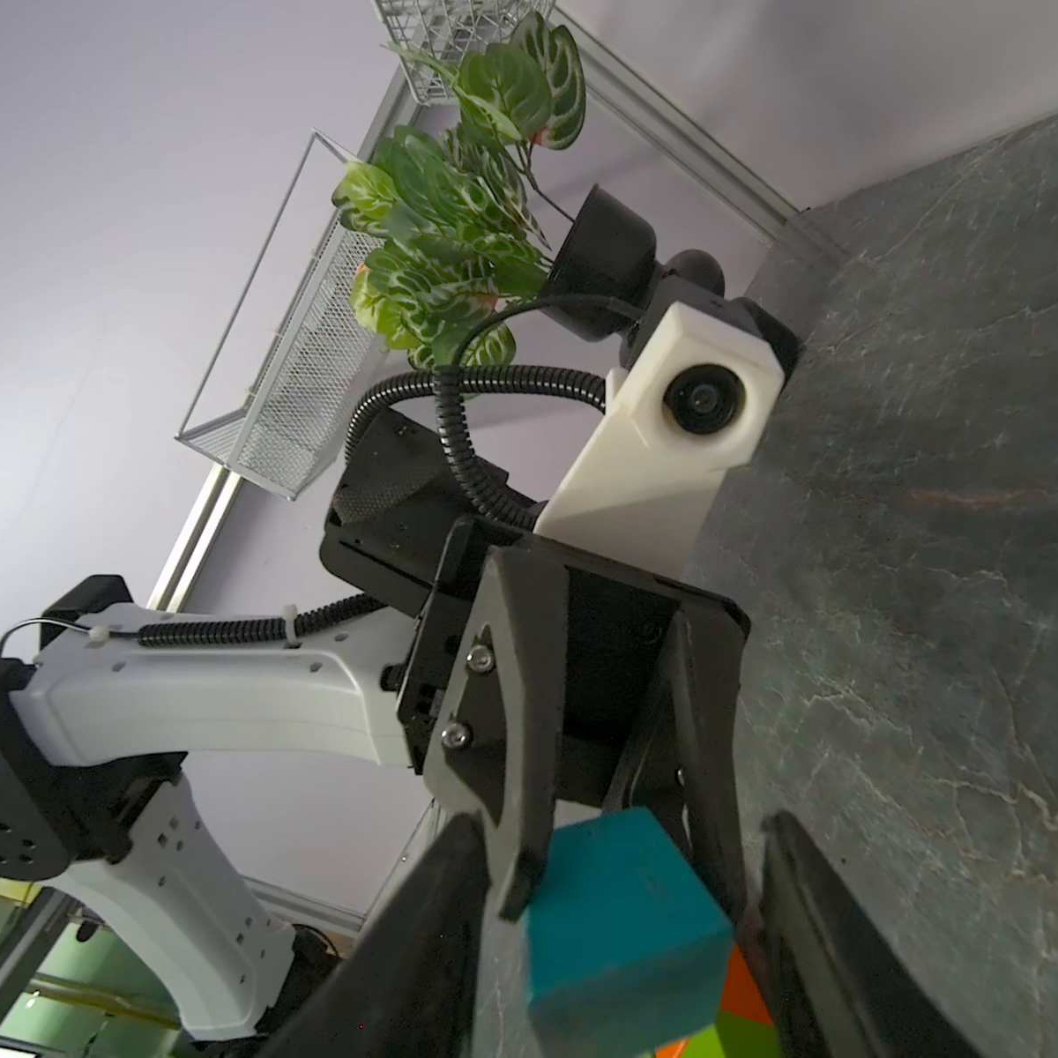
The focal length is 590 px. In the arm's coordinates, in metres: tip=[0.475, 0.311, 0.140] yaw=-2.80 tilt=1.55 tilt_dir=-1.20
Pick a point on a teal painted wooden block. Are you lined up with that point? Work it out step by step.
Teal painted wooden block: pixel (624, 924)
Spot straight below the gripper: right of the image
Gap right in the image ≈ -0.006 m
Gap up in the image ≈ -0.007 m
Image right, in the arm's axes = (cos(yaw), sin(yaw)) = (cos(-2.80), sin(-2.80)) = (-0.942, -0.335)
Image up, in the arm's axes = (-sin(yaw), cos(yaw)) = (0.335, -0.942)
Move = gap right × image right + gap up × image up = -0.006 × (-0.942, -0.335) + (-0.007) × (0.335, -0.942) = (0.003, 0.009) m
Target = tip + move = (0.475, 0.311) + (0.003, 0.009) = (0.478, 0.320) m
Distance to move = √(0.003² + 0.009²) = 0.009 m
Lined up (within 0.02 m)? 0.009 < 0.02, so yes
